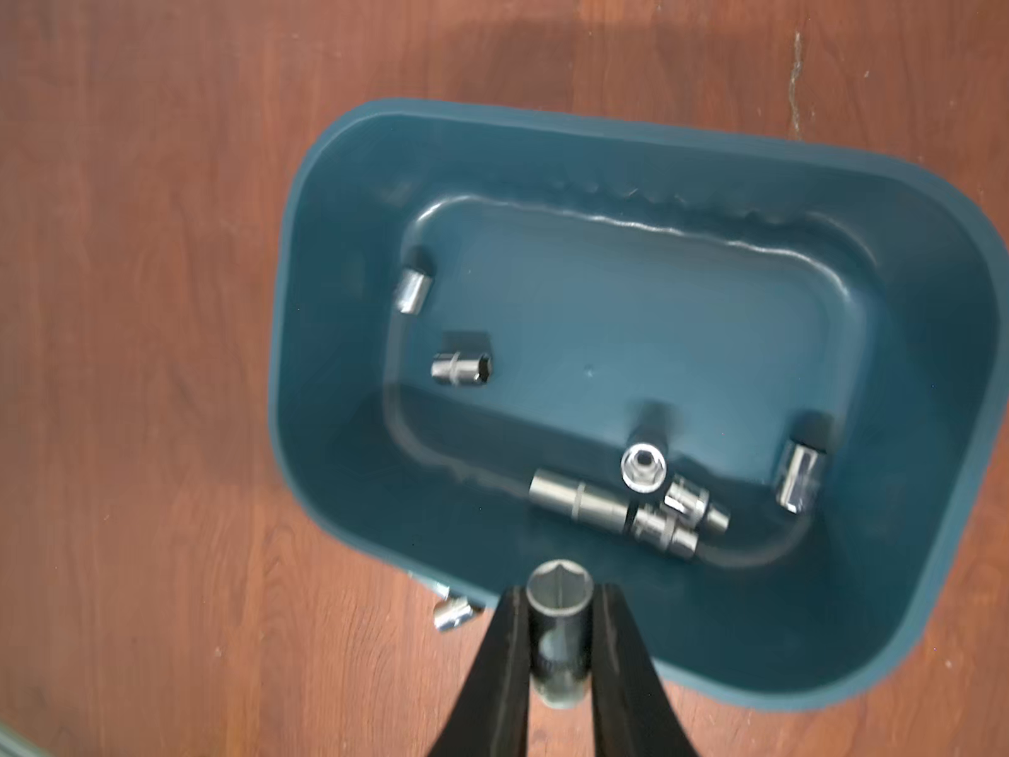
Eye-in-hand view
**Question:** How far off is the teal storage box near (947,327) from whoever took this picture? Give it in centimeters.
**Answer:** 13.1 cm

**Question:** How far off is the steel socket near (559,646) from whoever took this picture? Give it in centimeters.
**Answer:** 8.1 cm

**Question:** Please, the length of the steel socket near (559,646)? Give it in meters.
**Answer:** 0.030 m

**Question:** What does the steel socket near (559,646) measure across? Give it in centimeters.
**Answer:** 1.1 cm

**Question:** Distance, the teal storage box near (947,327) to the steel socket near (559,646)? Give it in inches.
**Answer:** 5.7 in

